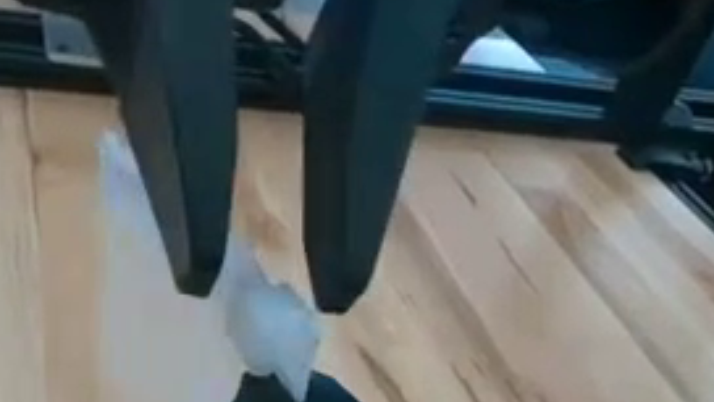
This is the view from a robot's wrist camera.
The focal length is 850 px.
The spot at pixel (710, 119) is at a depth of 734 millimetres.
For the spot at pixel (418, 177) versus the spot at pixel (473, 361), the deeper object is the spot at pixel (418, 177).
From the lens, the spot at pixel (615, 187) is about 630 millimetres away.
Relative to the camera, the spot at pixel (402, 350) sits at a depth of 409 millimetres.
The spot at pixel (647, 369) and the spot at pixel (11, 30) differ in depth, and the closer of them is the spot at pixel (647, 369).
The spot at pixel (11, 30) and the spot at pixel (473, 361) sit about 350 millimetres from each other.
